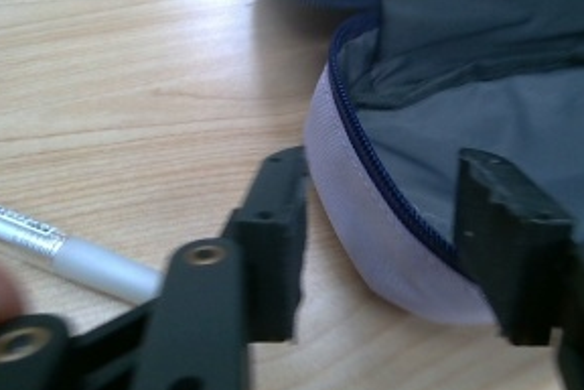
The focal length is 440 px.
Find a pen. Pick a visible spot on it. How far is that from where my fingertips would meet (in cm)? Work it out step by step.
Where the fingertips would meet: pixel (378, 184), depth ~ 11.2 cm
Pen: pixel (31, 236), depth ~ 12.7 cm
Forward = object depth - fingertip depth = 12.7 - 11.2 = 1.5 cm
Right of the fingertips ~ -9.9 cm
Down from the fingertips ~ 1.5 cm
Total distance = sqrt(forward**2 + right**2 + down**2) = sqrt(1.5**2 + (-9.9)**2 + 1.5**2) = 10.1 cm
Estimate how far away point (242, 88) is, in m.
0.178
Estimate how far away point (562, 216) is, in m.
0.071
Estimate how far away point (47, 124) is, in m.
0.157
